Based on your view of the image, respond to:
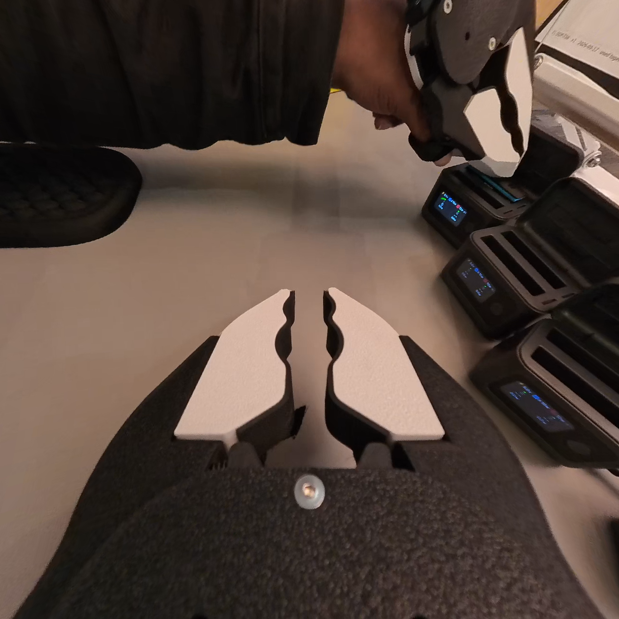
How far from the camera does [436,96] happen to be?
6.15 inches

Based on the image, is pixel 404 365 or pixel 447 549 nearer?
pixel 447 549

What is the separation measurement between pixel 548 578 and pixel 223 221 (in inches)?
10.82

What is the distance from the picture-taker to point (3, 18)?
0.464 feet

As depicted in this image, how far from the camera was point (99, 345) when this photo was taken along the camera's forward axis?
0.592 ft

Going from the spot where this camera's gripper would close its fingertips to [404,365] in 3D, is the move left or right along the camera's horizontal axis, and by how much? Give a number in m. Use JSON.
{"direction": "right", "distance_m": 0.030}

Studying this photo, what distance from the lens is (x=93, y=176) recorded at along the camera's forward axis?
0.242 metres

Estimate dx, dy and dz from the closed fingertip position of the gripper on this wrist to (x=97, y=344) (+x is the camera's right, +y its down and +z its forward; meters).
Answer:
(-0.148, 0.033, 0.037)

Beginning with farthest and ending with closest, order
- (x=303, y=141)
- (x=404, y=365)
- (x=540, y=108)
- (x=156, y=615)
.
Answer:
(x=540, y=108) > (x=303, y=141) > (x=404, y=365) > (x=156, y=615)

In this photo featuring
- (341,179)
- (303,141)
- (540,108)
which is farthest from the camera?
(540,108)

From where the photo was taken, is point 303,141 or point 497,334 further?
point 303,141

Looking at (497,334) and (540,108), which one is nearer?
(497,334)

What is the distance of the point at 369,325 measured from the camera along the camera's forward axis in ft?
0.327

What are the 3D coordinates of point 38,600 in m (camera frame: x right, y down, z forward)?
(-0.042, 0.045, 0.040)

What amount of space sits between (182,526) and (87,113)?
0.857ft

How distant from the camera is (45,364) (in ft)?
0.562

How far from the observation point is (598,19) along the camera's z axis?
0.210 metres

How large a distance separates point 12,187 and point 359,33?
0.305m

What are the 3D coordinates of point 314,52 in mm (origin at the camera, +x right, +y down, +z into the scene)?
(3, -167, 169)

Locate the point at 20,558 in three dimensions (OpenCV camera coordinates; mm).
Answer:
(-139, 119, 124)

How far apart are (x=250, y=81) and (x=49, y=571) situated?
9.47 inches

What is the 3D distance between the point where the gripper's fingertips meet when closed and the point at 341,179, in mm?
216

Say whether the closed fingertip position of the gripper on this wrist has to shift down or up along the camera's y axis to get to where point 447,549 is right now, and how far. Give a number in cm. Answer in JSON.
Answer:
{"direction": "down", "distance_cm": 4.8}

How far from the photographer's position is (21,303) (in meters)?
0.192

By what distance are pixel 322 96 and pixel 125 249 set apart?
0.659ft

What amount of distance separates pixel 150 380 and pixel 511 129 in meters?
0.315

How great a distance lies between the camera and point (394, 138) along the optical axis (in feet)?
1.179
